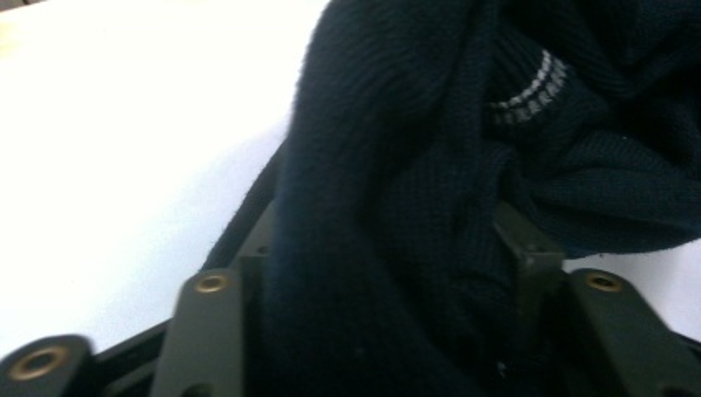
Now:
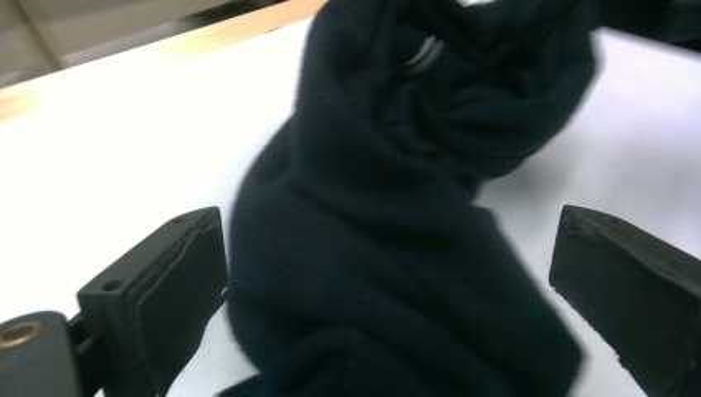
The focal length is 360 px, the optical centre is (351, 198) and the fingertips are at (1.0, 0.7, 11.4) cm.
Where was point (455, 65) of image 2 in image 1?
[580, 106]
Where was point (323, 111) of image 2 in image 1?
[338, 268]
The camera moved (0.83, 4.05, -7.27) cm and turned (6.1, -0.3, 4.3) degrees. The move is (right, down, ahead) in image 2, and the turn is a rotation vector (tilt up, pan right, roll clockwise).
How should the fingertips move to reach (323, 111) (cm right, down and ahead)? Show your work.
Same point in image 1: (338, 268)
Lens distortion: small
Without the rotation = (338, 268) rotated by (-6.1, 0.3, -4.3) degrees = (346, 309)
Shift in y = 309 - 111 = 198 px
Pixels from centre = 309 - 198 = 111 px
Depth = (focal length * move down - pixels from centre * move ahead) / shift = (360 * 4.05 - 111 * (-7.27)) / 198 = (1458 - (-806.97)) / 198 = 2264.97 / 198 = 11.4 cm
Right of the camera = (x - centre x) * depth / focal length = (323 - 351) * 11.4 / 360 = -0.9 cm
Down from the camera = (y - centre y) * depth / focal length = (111 - 198) * 11.4 / 360 = -2.8 cm
From the fingertips = (right, down, depth) - fingertips = (-0.9, -2.8, 11.4) - (1.0, 0.7, 11.4) = (-1.9, -3.5, 0.0) cm
Between the fingers? no
